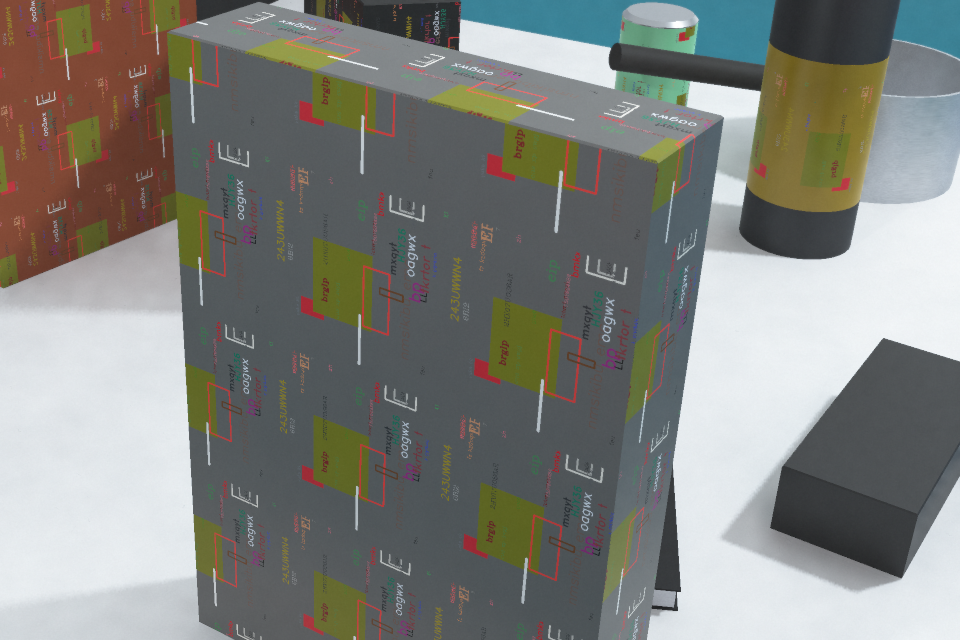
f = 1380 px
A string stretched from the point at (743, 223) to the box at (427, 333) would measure 62.3 centimeters.
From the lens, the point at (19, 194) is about 93.4 centimeters away.
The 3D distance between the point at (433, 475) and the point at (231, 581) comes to 14.9 centimeters.
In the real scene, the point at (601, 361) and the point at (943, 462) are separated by 34.8 centimeters, point to point.
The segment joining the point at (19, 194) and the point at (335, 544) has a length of 46.1 centimeters.
